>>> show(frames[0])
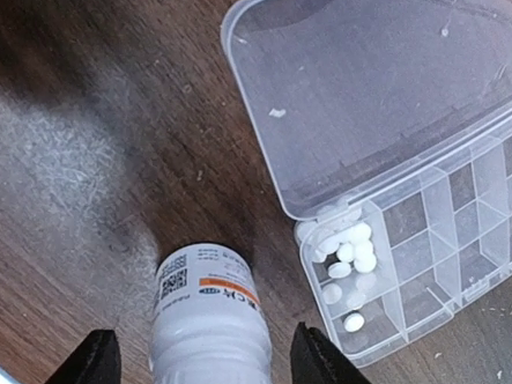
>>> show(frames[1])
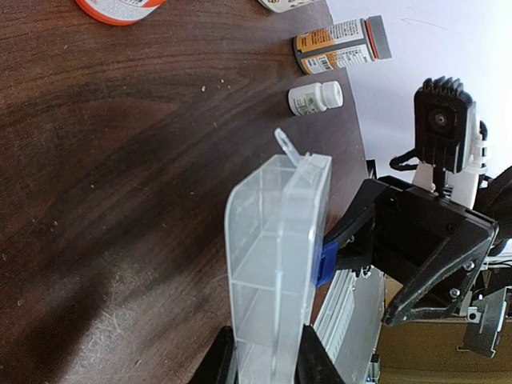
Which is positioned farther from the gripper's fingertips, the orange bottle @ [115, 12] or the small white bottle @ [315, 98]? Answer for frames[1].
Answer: The small white bottle
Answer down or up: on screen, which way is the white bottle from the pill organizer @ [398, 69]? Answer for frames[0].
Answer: Down
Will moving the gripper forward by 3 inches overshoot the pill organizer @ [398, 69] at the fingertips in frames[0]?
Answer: Yes
